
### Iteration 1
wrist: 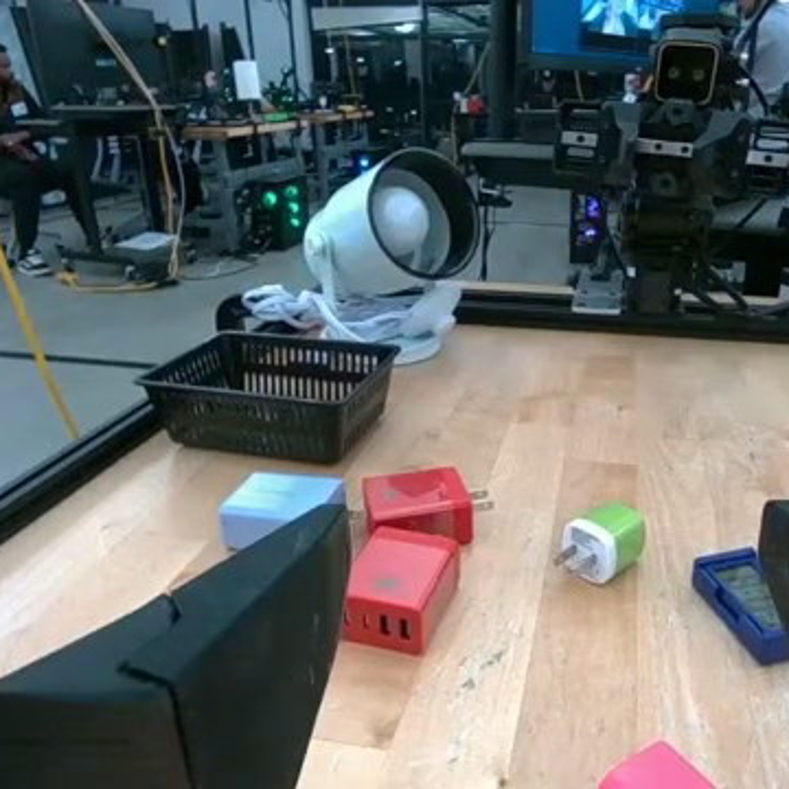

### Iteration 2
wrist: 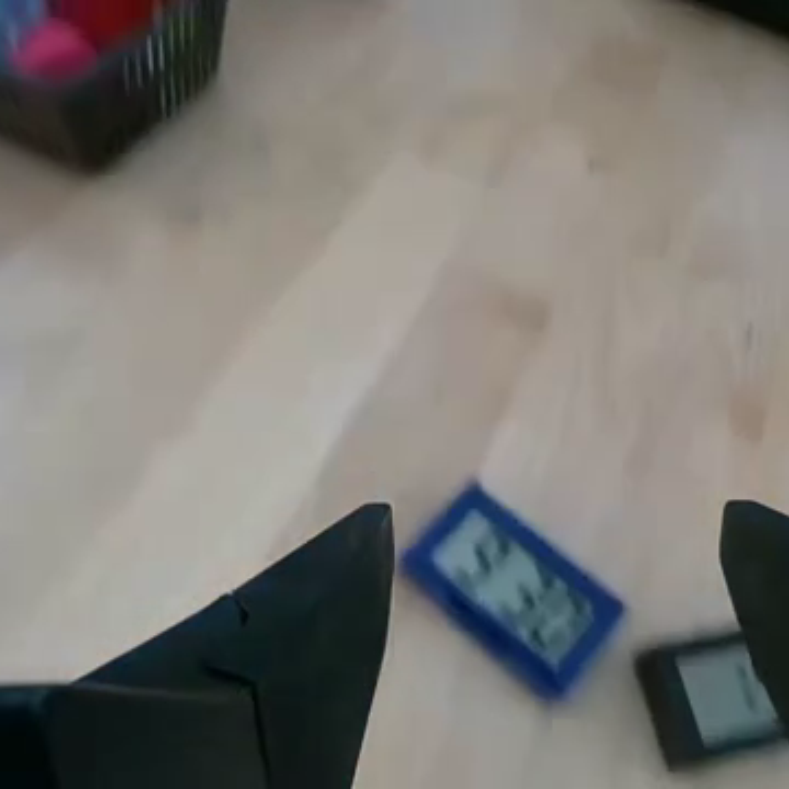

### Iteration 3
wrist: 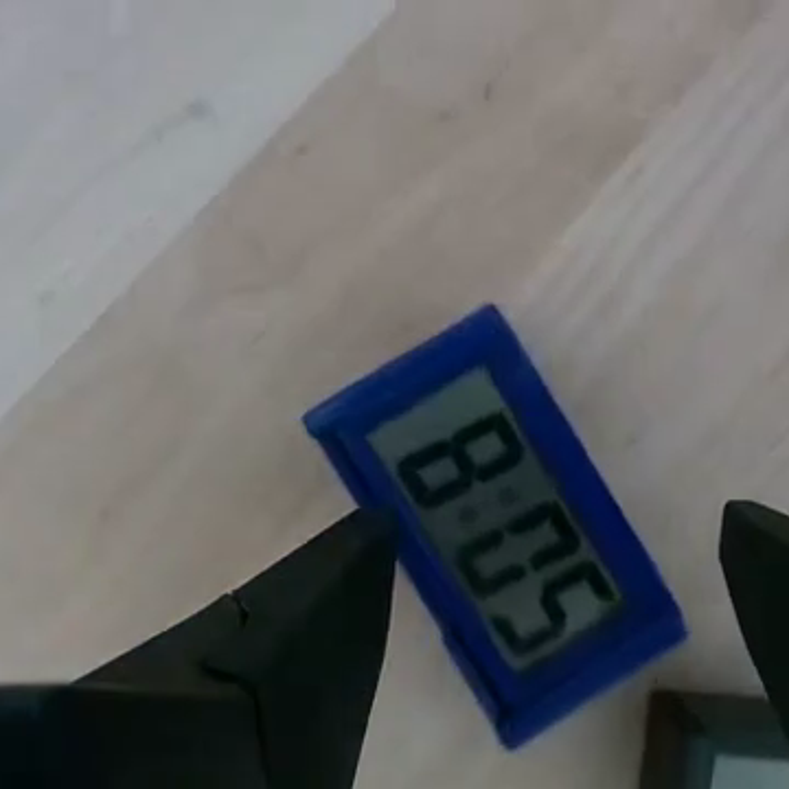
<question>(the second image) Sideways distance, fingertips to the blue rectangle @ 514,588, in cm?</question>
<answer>left: 0.3 cm</answer>
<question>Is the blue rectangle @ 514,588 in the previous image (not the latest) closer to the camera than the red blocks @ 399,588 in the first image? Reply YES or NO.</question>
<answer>YES</answer>
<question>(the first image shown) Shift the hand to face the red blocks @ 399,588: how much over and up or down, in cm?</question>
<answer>left: 5.0 cm, down: 13.2 cm</answer>
